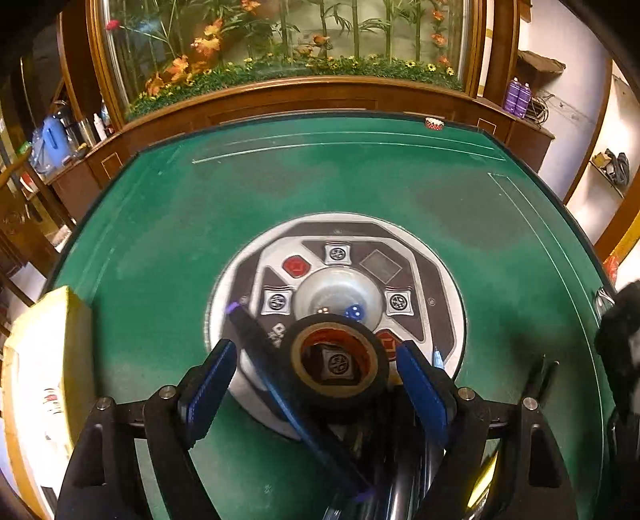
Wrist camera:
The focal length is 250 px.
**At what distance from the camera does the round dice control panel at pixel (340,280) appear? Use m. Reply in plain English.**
Estimated at 0.188 m.

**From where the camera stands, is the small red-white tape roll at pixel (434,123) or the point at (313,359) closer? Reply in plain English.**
The point at (313,359), it seems.

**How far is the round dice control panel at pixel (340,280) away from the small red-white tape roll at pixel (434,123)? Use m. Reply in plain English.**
I'd say 0.418 m.

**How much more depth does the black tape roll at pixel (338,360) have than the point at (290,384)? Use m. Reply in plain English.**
The black tape roll at pixel (338,360) is 0.029 m farther back.

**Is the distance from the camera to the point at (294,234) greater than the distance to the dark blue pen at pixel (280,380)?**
yes

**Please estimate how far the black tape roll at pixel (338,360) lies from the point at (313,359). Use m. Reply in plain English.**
approx 0.016 m

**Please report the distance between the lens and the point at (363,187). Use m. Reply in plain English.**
It's about 0.260 m away.

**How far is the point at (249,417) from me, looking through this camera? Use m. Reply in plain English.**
Looks like 0.131 m.

